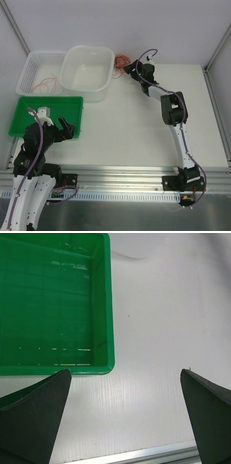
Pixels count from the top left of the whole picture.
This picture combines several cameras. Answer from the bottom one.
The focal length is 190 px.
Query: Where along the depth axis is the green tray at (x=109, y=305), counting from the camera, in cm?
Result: 29.5
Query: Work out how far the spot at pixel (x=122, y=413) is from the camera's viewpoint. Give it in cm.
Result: 32.6
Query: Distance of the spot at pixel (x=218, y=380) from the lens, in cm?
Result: 41.1
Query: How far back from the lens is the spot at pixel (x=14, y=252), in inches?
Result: 12.7
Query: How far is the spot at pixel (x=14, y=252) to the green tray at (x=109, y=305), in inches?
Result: 7.3
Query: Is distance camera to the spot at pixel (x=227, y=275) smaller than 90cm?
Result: yes
